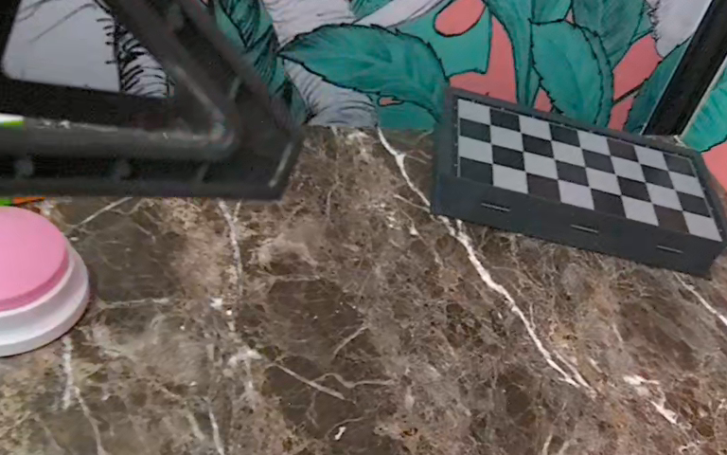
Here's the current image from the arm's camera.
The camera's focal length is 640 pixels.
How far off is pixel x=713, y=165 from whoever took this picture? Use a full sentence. The photo places pixel x=713, y=165 at a depth of 27.0 inches.
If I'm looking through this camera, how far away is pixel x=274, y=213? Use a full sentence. From where the picture was taken, pixel x=274, y=213 is about 18.7 inches away.
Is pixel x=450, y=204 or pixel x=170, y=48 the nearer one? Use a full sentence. Checking pixel x=450, y=204 against pixel x=170, y=48, the one with less depth is pixel x=170, y=48.
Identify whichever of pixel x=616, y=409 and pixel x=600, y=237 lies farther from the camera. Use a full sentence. Between pixel x=616, y=409 and pixel x=600, y=237, the object deeper in the scene is pixel x=600, y=237.
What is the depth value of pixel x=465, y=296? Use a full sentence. The distance between the camera and pixel x=465, y=296 comes out to 17.8 inches.
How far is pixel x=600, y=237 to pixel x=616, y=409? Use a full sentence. Pixel x=616, y=409 lies at a distance from pixel x=600, y=237 of about 6.0 inches.
